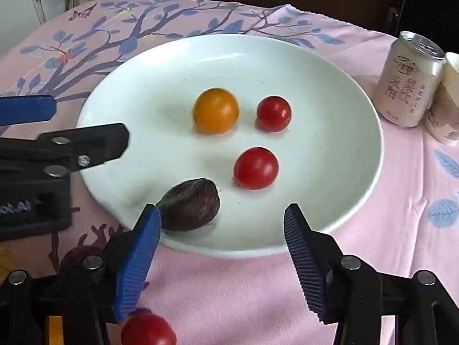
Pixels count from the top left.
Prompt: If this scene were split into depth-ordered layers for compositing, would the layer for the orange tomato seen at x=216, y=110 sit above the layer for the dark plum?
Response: No.

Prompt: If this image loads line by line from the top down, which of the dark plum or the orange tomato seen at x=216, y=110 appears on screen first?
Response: The orange tomato.

